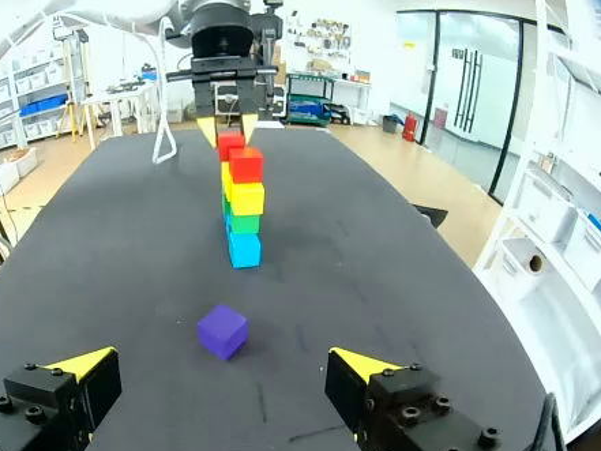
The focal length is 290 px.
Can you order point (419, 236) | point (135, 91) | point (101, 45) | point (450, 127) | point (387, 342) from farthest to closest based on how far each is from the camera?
point (450, 127)
point (101, 45)
point (135, 91)
point (419, 236)
point (387, 342)

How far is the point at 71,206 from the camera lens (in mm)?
372

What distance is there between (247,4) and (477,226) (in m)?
2.685

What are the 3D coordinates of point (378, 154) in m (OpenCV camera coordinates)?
(0.993, -0.879, 3.444)

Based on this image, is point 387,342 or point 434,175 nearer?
point 387,342

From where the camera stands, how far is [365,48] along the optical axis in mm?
4296

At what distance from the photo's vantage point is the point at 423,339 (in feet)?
0.878

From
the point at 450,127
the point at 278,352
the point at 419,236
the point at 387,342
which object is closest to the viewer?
the point at 278,352

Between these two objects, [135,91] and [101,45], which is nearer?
[135,91]

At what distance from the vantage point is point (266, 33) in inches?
85.11

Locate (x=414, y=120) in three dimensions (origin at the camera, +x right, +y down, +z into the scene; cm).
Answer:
(201.6, -177.2, 441.5)

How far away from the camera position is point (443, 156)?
4109mm

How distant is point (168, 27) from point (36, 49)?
4.757 m

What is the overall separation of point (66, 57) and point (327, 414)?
4714mm

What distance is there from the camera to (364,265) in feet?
1.169

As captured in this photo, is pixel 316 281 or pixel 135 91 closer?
pixel 316 281

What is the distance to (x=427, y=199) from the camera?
2.568 meters

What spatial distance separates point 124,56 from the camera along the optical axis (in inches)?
120.08

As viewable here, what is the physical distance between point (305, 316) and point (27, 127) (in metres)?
5.207

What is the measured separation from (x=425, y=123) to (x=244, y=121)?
190.79 inches

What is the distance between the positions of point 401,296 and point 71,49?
15.434 ft

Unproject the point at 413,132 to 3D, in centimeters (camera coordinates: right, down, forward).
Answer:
(197.8, -156.5, 446.7)

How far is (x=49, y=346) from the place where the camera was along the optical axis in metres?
0.173
